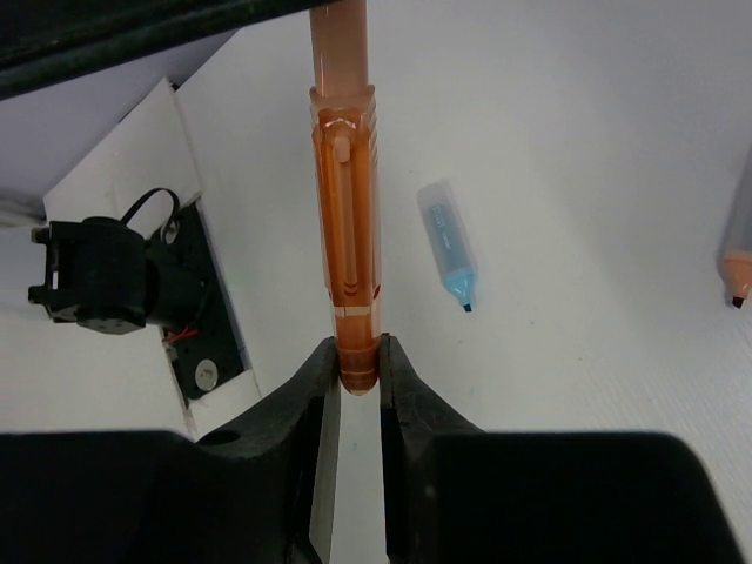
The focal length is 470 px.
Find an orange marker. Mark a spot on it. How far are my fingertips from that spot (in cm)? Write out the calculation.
Where the fingertips would meet: at (362, 345), depth ≈ 14.9 cm
Orange marker: at (343, 105), depth ≈ 8.7 cm
Ahead = object depth − fingertip depth = 8.7 − 14.9 = -6.2 cm
Right of the fingertips ≈ -0.1 cm
Down from the fingertips ≈ -5.3 cm
Distance = √(ahead² + right² + down²) = √((-6.2)² + (-0.1)² + (-5.3)²) = 8.2 cm
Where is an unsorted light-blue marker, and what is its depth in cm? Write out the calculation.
Location: (437, 206)
Edges: (430, 184), (469, 312)
Size in the image = √((469 − 430)² + (312 − 184)²) = 134 px
True size ≈ 10.6 cm
Distance from the camera = focal length × true size ÷ size in the image = 470 × 10.6 ÷ 134 = 37.2 cm
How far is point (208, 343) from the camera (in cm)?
45.3
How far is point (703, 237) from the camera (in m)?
0.278
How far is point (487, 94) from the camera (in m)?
0.359
